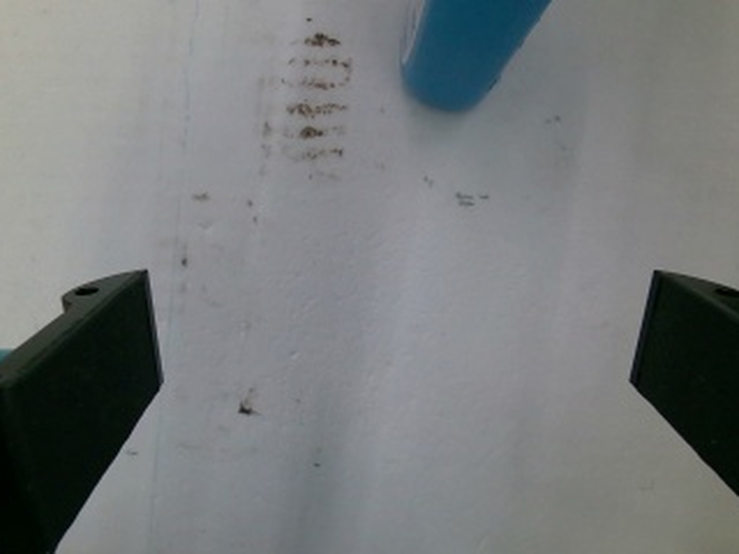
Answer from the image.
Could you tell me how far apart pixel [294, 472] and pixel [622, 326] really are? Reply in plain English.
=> About 0.173 m apart.
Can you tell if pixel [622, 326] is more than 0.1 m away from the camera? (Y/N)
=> Y
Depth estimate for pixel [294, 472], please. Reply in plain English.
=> Roughly 0.236 m.
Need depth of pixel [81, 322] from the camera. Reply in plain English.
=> Somewhere near 0.072 m.
